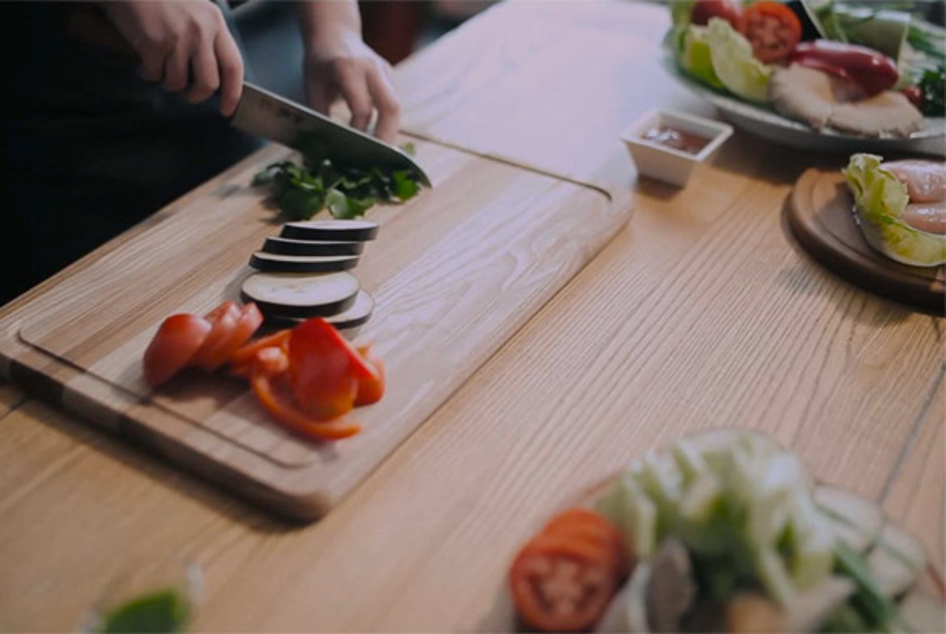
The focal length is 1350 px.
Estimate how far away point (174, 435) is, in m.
0.87
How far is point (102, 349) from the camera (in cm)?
93.9
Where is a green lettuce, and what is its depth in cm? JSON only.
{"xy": [888, 213], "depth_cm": 105.0}
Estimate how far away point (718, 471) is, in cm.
75.7
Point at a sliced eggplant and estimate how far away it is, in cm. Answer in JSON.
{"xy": [302, 294], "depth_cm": 95.3}
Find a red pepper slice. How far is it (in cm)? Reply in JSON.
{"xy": [290, 411], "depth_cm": 87.8}
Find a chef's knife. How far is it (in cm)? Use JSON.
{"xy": [315, 130], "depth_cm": 112.5}
